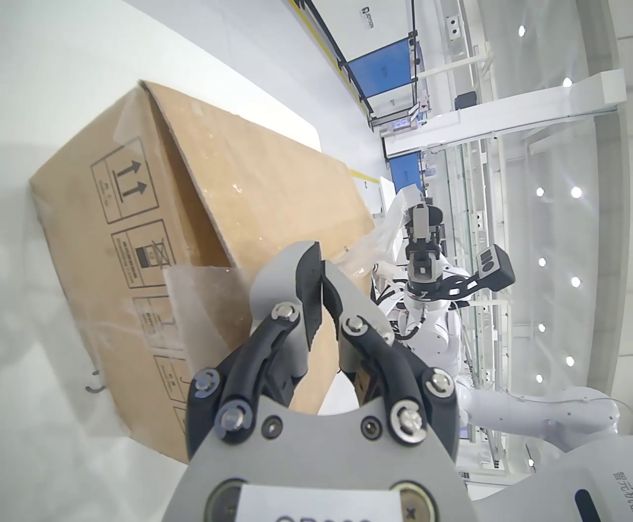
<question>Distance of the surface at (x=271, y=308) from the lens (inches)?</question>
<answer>3.7</answer>
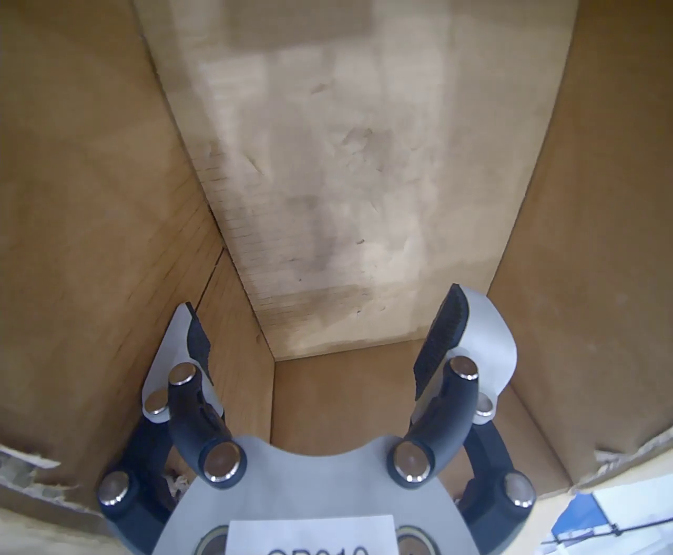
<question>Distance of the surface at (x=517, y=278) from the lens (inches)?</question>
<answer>8.0</answer>
